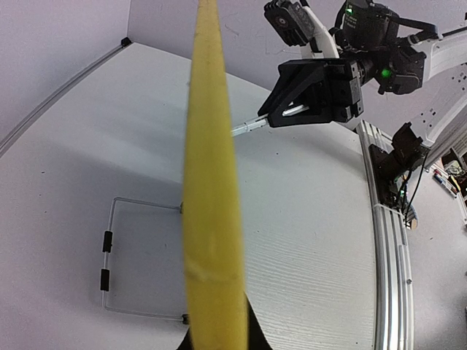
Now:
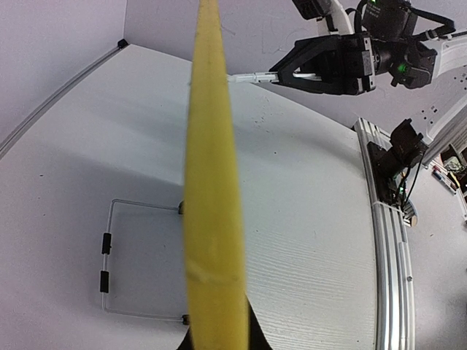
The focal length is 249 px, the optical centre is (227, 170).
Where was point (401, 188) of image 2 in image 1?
[402, 191]
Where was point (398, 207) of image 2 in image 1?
[399, 210]
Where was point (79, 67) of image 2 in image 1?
[82, 65]
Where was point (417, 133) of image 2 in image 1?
[417, 137]
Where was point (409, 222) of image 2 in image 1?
[409, 225]
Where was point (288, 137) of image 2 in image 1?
[290, 138]
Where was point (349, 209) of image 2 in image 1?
[349, 211]
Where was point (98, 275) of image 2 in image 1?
[98, 273]
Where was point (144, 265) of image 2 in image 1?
[144, 264]
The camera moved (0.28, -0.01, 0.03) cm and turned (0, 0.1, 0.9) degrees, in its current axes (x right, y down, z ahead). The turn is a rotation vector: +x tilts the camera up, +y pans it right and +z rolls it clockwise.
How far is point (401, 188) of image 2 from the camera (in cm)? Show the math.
In image 1: (402, 191)
Lens distortion: too large to triangulate
Depth ≈ 51.9 cm
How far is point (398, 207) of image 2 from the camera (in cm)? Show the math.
In image 1: (399, 210)
Lens distortion: too large to triangulate
Depth ≈ 49.1 cm
